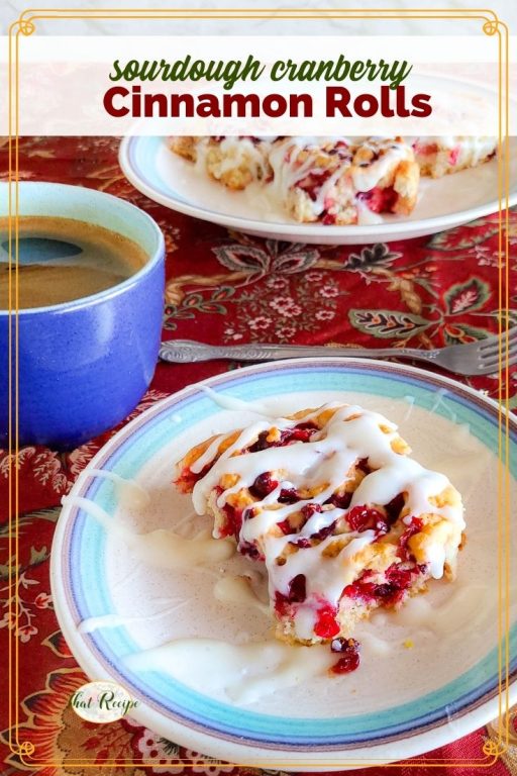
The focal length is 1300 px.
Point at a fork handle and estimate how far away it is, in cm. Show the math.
Location: (275, 352)
Edges: (160, 352), (436, 354)
Size in the image = √((436 - 160)² + (354 - 352)²) = 276 px
Physical size ≈ 13.3 cm
Depth = focal length · physical size / size in the image = 1300 · 13.3 / 276 = 62.6 cm
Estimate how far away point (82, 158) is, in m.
0.846
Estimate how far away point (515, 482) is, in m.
0.507
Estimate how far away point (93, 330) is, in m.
0.536
